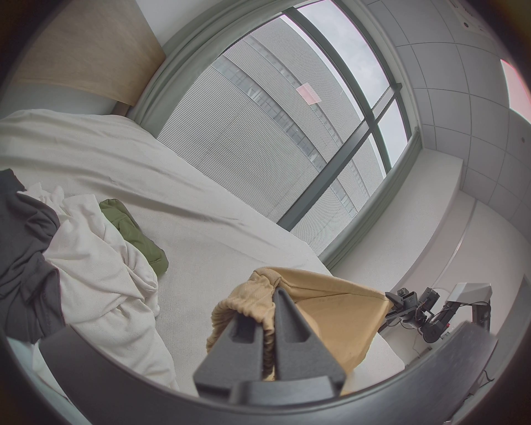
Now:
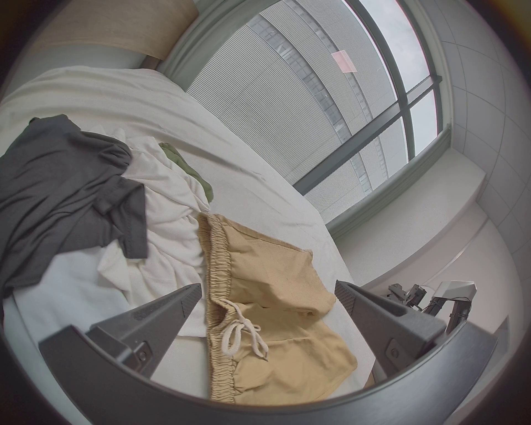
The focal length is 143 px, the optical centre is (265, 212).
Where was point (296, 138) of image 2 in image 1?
[273, 174]
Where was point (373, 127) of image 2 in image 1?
[345, 151]
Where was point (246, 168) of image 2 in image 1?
[218, 216]
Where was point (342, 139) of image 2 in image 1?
[319, 168]
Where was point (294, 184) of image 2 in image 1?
[278, 221]
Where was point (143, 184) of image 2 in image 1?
[56, 269]
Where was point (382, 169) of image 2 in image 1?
[361, 187]
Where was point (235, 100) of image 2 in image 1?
[206, 143]
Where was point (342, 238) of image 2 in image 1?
[338, 266]
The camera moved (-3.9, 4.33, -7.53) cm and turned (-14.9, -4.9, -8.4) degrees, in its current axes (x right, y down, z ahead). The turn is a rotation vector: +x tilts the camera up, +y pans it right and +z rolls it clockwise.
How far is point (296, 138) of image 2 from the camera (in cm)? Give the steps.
Same point in image 1: (273, 174)
Lens distortion: too large to triangulate
Depth ≈ 122.1 cm
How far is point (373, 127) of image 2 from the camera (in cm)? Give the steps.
Same point in image 1: (345, 151)
Lens distortion: too large to triangulate
Depth ≈ 111.4 cm
